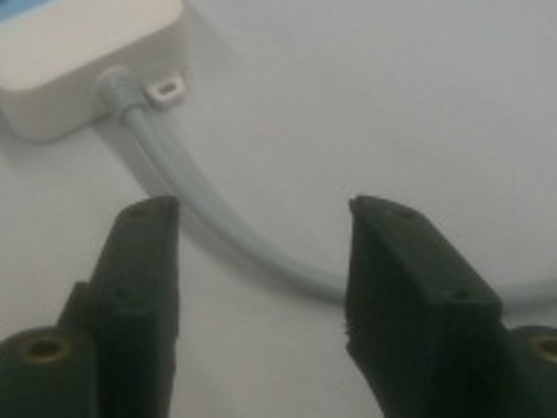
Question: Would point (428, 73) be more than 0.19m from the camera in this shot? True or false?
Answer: True.

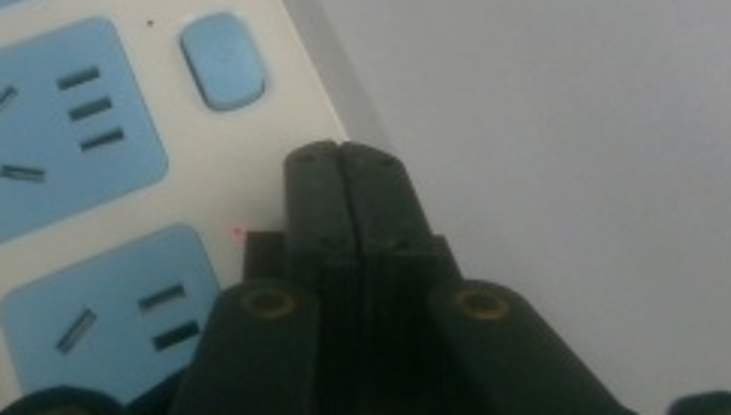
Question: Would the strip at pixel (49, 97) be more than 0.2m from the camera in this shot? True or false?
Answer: False.

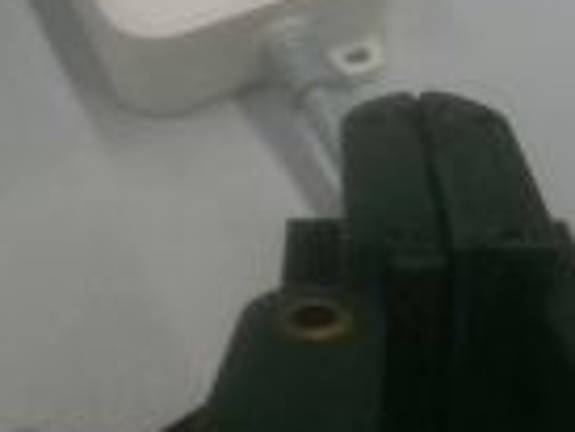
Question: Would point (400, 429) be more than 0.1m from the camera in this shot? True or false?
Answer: False.

